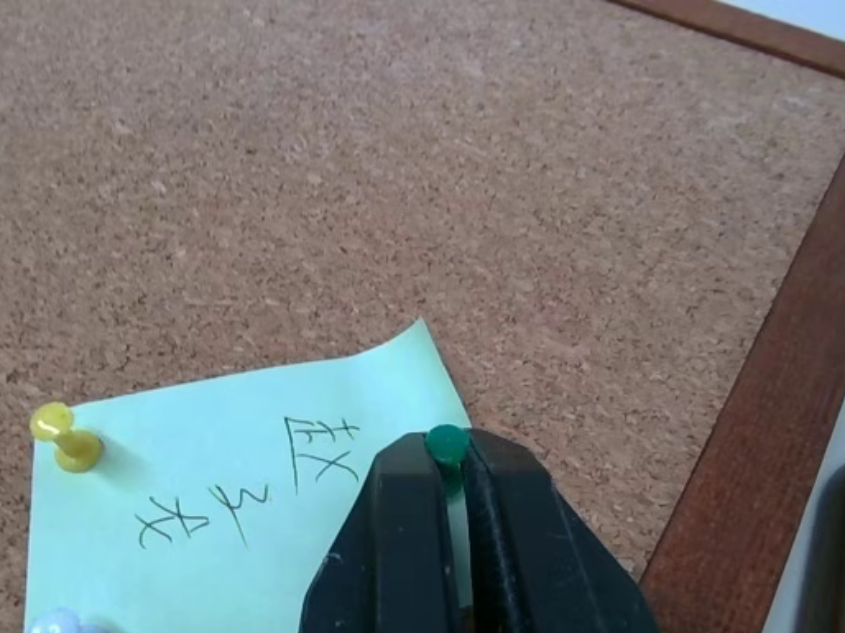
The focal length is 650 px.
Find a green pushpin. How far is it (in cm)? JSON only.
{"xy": [447, 439], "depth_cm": 9.8}
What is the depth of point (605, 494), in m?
0.111
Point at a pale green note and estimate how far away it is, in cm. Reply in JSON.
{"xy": [244, 467], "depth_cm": 11.0}
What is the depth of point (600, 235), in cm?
14.6
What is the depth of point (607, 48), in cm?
19.1
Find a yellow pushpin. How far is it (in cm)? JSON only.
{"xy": [79, 448], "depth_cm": 10.8}
